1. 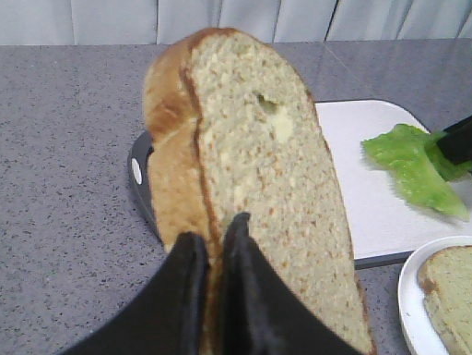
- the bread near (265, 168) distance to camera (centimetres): 15.1
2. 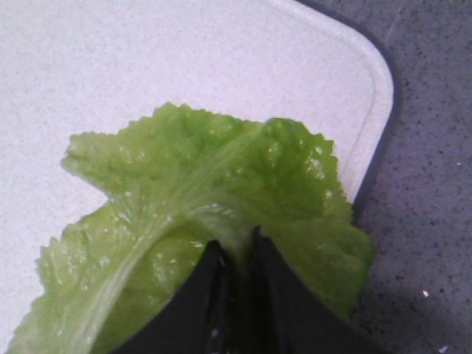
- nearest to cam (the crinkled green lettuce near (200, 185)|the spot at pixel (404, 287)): crinkled green lettuce near (200, 185)
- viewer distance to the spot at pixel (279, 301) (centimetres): 7.8
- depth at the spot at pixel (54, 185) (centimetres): 16.0
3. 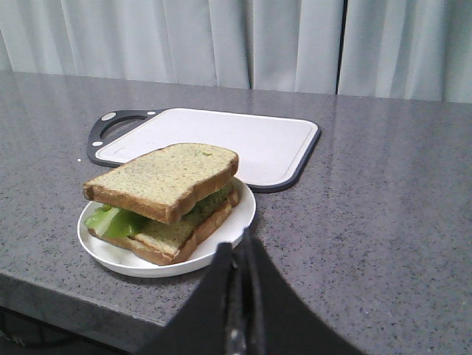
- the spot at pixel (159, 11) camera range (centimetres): 85.3
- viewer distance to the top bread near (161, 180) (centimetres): 34.8
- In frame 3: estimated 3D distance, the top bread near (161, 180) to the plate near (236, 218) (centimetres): 9.5
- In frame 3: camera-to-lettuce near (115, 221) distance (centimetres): 33.4
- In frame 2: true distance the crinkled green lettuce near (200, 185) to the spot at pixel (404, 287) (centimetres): 11.3
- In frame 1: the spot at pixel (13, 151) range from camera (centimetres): 44.4
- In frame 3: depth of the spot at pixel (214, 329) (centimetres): 6.9
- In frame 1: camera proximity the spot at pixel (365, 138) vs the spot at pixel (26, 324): spot at pixel (26, 324)
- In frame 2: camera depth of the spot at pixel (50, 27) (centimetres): 18.1
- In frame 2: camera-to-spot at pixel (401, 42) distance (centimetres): 21.2
